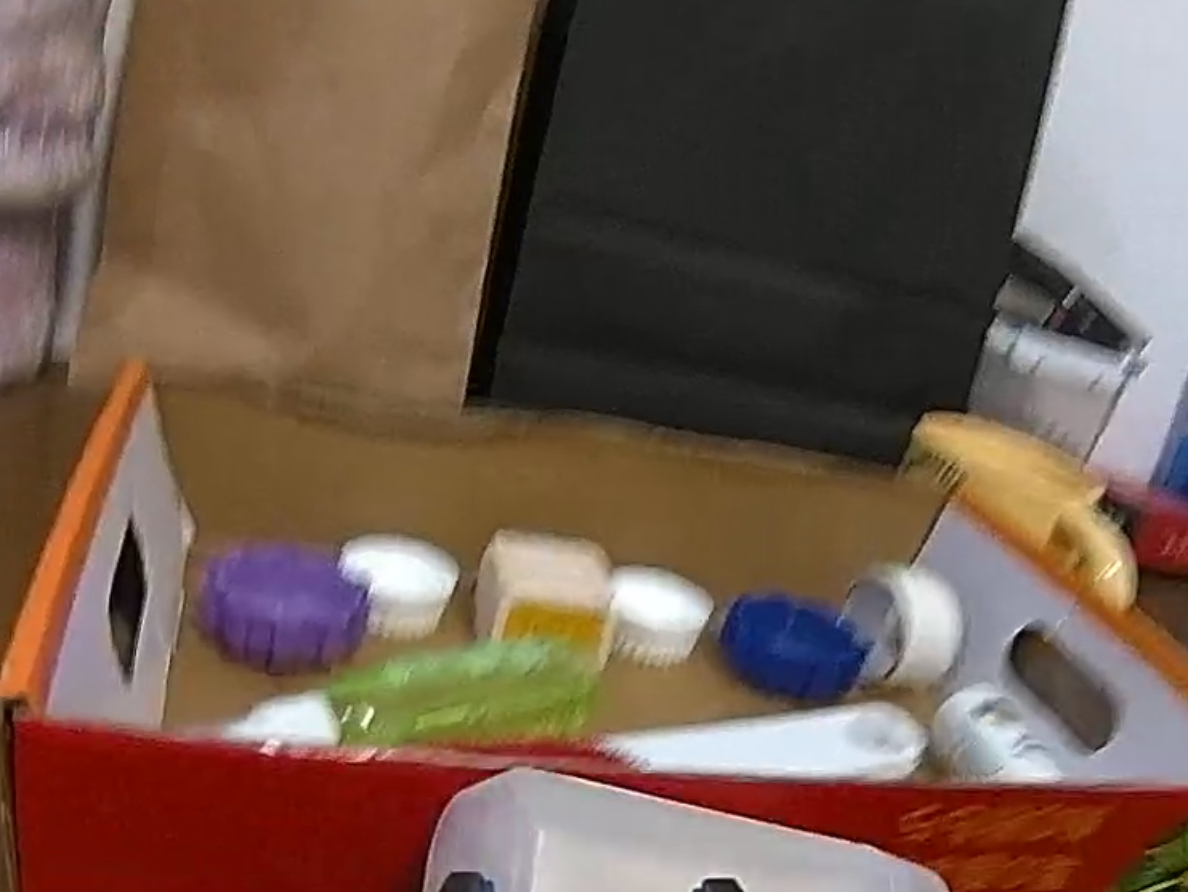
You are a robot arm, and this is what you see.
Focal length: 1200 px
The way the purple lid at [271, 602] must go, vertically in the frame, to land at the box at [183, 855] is down.
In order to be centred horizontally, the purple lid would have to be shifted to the right.
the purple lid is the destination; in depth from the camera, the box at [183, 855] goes farther
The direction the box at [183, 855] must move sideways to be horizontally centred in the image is right.
